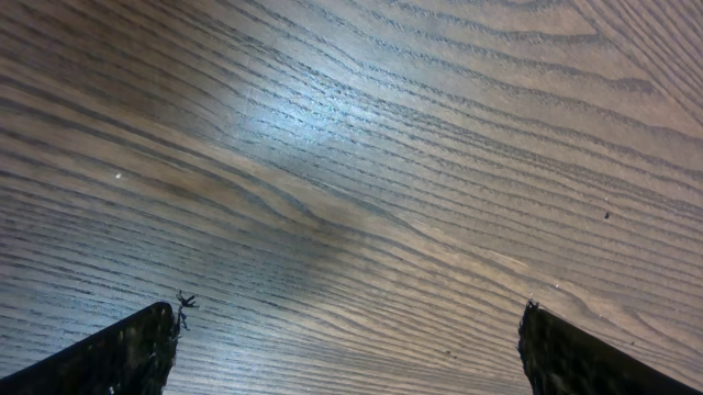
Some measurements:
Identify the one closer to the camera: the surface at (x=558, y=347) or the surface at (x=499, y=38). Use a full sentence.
Between the surface at (x=558, y=347) and the surface at (x=499, y=38), the one that comes first in depth is the surface at (x=558, y=347).
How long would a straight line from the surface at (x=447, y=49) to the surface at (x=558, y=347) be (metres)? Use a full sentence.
The actual distance between the surface at (x=447, y=49) and the surface at (x=558, y=347) is close to 0.119 meters.
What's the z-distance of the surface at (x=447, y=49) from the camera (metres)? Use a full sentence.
In this image, the depth of the surface at (x=447, y=49) is roughly 0.149 meters.
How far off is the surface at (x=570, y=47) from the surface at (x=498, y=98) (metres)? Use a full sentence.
distance from the surface at (x=498, y=98) to the surface at (x=570, y=47) is roughly 0.046 meters
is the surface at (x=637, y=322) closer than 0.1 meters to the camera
No
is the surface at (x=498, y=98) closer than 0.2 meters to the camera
Yes
